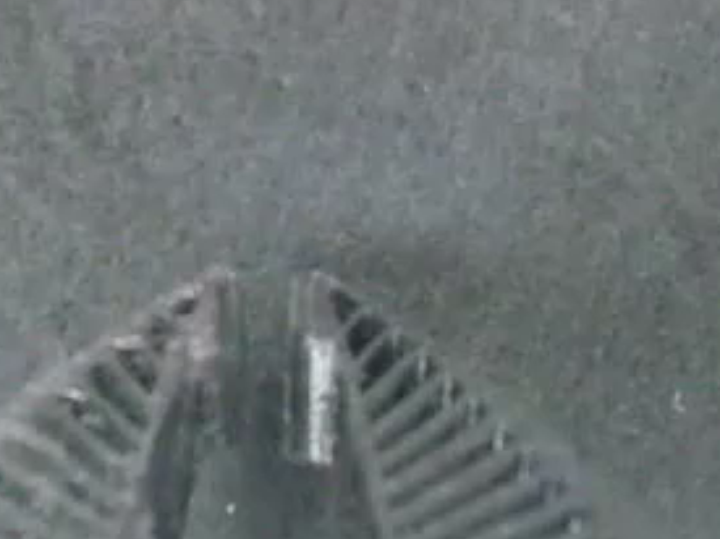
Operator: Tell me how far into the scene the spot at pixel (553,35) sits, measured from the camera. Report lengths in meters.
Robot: approximately 0.143 meters
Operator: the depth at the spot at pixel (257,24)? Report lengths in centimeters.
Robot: approximately 13.8 centimeters
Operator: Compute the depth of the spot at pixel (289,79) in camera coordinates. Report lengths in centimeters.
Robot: approximately 13.9 centimeters
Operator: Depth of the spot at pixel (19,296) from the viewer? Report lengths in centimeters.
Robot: approximately 13.5 centimeters
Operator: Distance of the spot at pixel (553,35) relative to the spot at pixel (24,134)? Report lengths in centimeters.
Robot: approximately 6.4 centimeters
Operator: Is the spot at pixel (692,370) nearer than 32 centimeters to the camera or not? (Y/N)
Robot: Y
